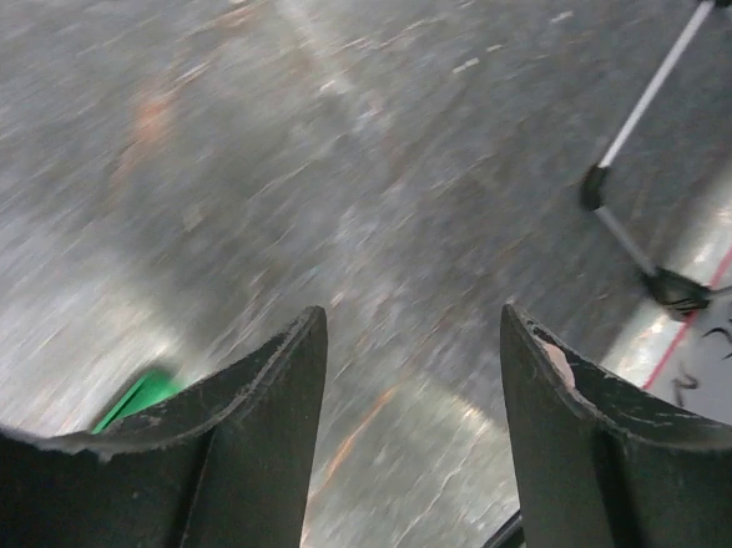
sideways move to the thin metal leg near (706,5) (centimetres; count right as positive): 17.4
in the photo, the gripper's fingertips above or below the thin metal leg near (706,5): below
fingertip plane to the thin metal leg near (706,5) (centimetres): 23.2
